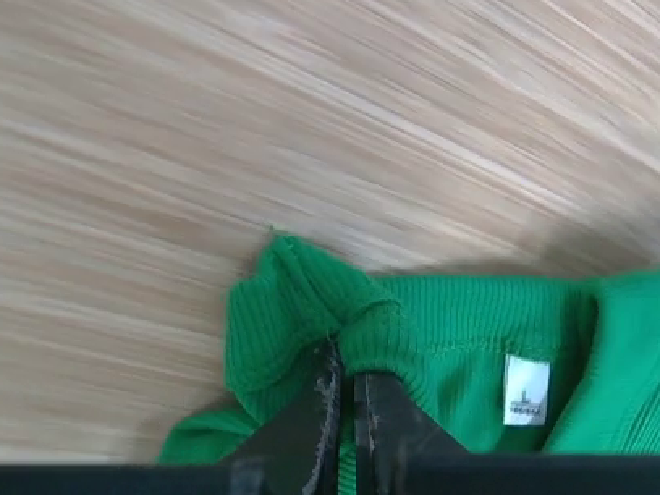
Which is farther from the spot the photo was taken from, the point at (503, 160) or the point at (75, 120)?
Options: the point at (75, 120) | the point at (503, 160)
the point at (503, 160)
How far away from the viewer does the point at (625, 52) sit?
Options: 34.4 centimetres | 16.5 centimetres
16.5 centimetres
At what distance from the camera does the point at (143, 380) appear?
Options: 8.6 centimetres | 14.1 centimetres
14.1 centimetres
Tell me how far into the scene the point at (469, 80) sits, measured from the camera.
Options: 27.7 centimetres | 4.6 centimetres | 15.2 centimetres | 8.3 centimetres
15.2 centimetres
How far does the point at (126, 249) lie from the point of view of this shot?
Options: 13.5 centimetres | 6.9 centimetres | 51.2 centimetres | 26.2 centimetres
13.5 centimetres
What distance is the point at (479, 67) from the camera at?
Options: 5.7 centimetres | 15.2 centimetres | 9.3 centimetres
15.2 centimetres
